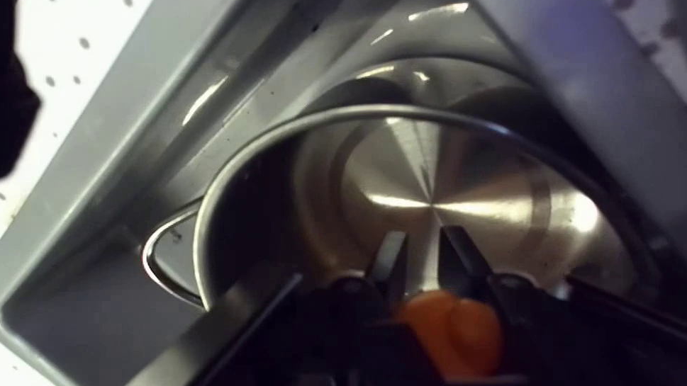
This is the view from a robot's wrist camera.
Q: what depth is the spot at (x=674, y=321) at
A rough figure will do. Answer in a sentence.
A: In camera coordinates, the spot at (x=674, y=321) has a depth of 4 inches.
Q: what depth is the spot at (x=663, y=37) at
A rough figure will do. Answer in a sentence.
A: In camera coordinates, the spot at (x=663, y=37) has a depth of 3 inches.
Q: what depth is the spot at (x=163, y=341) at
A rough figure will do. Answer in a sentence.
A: In camera coordinates, the spot at (x=163, y=341) has a depth of 10 inches.
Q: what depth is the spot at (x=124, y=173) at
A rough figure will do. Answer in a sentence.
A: In camera coordinates, the spot at (x=124, y=173) has a depth of 7 inches.
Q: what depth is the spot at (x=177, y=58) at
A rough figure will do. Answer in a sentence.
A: In camera coordinates, the spot at (x=177, y=58) has a depth of 5 inches.
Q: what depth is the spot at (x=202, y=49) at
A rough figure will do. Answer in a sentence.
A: In camera coordinates, the spot at (x=202, y=49) has a depth of 4 inches.
